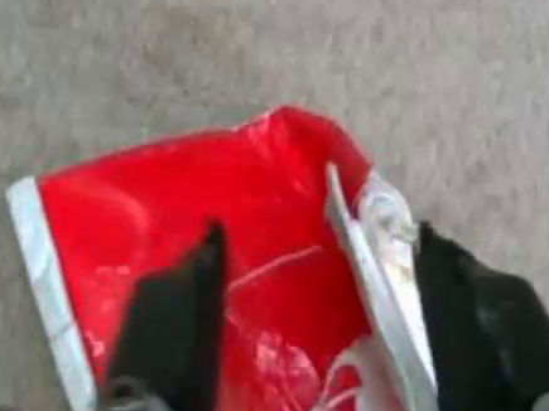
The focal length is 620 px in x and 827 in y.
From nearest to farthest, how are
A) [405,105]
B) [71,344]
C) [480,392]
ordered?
[480,392]
[71,344]
[405,105]

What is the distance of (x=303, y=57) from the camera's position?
0.603 ft

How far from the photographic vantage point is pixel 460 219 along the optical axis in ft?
0.631

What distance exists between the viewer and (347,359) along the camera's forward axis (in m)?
0.134

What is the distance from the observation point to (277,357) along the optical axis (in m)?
0.132

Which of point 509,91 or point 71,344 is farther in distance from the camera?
point 509,91

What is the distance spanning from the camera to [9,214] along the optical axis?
0.139 metres

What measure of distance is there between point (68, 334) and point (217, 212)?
1.49 inches

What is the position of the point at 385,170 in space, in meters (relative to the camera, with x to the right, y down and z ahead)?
(0.033, -0.007, 0.185)

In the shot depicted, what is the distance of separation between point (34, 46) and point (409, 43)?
4.48 inches

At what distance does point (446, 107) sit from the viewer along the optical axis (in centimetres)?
20.2

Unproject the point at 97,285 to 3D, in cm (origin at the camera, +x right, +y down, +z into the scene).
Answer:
(-3.8, 1.3, 13.2)

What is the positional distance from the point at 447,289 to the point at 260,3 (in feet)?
0.313

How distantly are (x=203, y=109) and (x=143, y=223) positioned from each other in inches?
1.60

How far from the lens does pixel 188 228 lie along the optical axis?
13.5 centimetres

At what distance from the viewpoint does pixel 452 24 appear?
0.697 ft

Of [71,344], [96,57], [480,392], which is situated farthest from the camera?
[96,57]

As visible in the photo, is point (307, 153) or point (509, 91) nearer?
point (307, 153)

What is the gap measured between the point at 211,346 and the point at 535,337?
0.175ft

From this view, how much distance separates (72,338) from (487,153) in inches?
5.49

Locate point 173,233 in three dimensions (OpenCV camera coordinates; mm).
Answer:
(-22, 5, 133)

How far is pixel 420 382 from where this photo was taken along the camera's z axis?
130 millimetres

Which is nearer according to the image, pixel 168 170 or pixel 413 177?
pixel 168 170
